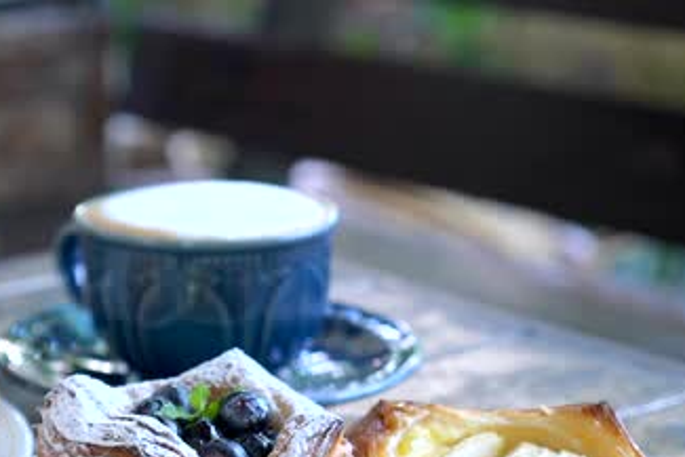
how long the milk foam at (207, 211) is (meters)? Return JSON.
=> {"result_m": 0.091}
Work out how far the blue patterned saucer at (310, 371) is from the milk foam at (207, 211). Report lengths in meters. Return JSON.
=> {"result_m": 0.069}
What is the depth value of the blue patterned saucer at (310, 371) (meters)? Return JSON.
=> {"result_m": 0.804}
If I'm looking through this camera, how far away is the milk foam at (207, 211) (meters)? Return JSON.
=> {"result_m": 0.799}
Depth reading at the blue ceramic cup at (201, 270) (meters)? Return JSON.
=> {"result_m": 0.777}
